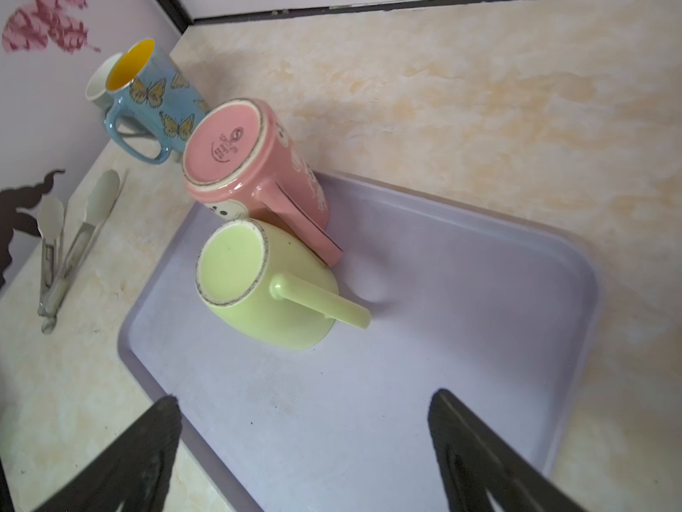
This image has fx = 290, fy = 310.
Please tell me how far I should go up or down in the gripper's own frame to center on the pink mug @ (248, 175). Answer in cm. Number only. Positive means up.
4.1

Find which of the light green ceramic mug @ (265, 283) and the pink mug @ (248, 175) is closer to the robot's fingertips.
light green ceramic mug

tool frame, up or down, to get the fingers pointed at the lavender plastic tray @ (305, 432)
down

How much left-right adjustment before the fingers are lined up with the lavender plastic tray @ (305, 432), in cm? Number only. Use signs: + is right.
-0.1

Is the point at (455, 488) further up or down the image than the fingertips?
down

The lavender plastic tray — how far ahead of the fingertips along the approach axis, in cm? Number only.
7.8

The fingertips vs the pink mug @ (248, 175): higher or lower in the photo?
lower

